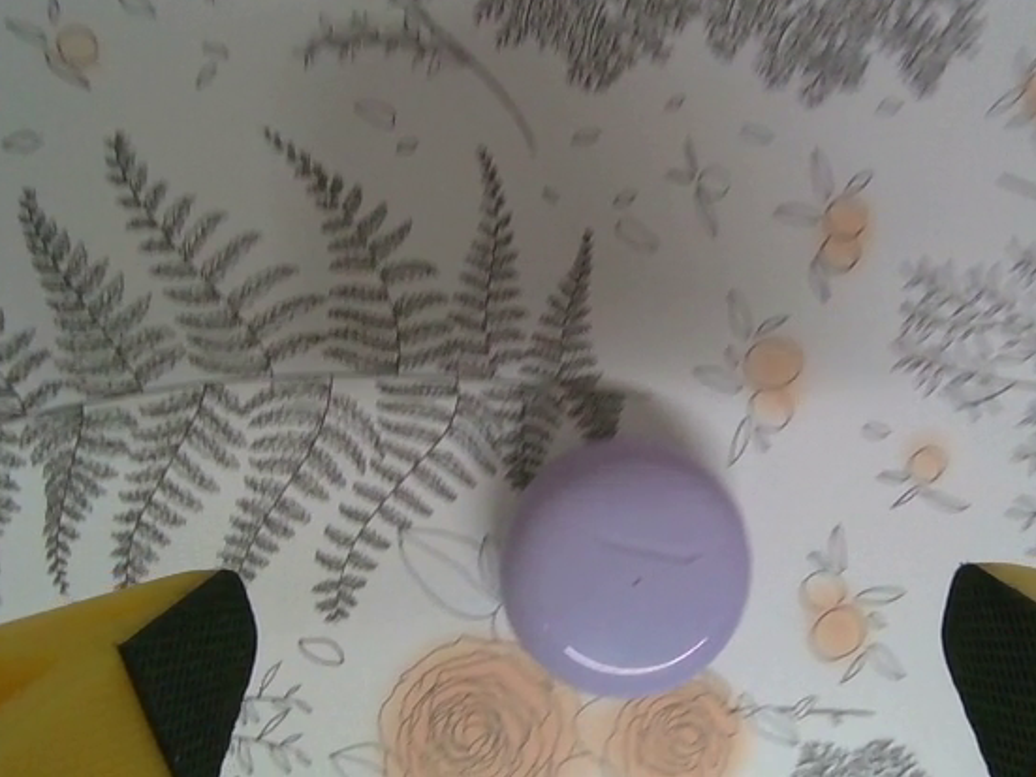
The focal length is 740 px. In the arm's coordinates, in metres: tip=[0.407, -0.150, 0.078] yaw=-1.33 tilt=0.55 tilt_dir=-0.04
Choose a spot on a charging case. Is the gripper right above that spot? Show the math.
Charging case: pixel (625, 565)
Going straight down, the gripper lands at: (559, 540)
Error right in the image: about 0.012 m
Error up in the image: about -0.005 m
Image right, in the arm's axes = (cos(yaw), sin(yaw)) = (cos(-1.33), sin(-1.33)) = (0.238, -0.971)
Image up, in the arm's axes = (-sin(yaw), cos(yaw)) = (0.971, 0.238)
Move = error right * image right + error up * image up = 0.012 * (0.238, -0.971) + (-0.005) * (0.971, 0.238) = (-0.002, -0.013) m
Goal = tip + move = (0.407, -0.150) + (-0.002, -0.013) = (0.405, -0.163) m
Distance to move = sqrt((-0.002)^2 + (-0.013)^2) = 0.013 m
Lined up (within 0.02 m)? 0.013 < 0.02, so yes
